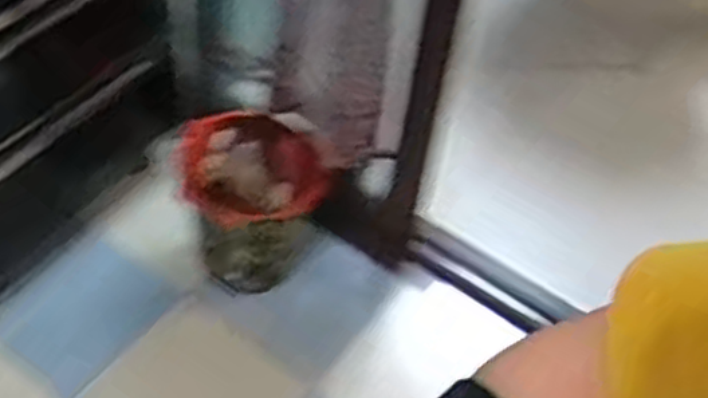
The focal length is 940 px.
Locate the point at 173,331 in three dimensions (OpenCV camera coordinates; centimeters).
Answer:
(-37.5, 27.7, 193.3)

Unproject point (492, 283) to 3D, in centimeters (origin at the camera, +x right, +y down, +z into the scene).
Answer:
(29.1, 17.8, 203.8)

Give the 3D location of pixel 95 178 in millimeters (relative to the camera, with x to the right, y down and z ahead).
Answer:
(-592, -46, 2102)

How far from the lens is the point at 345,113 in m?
1.734

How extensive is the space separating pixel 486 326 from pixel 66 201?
970 mm

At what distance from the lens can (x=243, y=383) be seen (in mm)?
1973

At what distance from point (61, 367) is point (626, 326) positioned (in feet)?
6.523

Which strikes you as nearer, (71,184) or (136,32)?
(136,32)

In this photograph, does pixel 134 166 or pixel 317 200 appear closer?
pixel 317 200

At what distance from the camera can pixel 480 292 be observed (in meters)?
2.027

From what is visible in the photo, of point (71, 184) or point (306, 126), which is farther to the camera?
point (71, 184)

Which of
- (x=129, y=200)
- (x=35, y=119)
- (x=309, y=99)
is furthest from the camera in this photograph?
(x=129, y=200)

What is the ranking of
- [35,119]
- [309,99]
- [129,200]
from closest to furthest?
[309,99] < [35,119] < [129,200]

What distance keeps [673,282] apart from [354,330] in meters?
1.641

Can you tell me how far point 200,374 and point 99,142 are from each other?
1.849ft

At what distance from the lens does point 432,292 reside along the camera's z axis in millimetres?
2004

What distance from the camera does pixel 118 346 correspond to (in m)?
2.233

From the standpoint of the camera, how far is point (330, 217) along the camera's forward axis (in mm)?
2001

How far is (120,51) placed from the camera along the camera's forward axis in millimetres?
1888

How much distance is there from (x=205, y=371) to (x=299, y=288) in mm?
263

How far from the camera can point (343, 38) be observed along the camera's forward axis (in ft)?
5.167

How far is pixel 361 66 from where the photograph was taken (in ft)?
5.321

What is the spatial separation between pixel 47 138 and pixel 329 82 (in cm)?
71.5
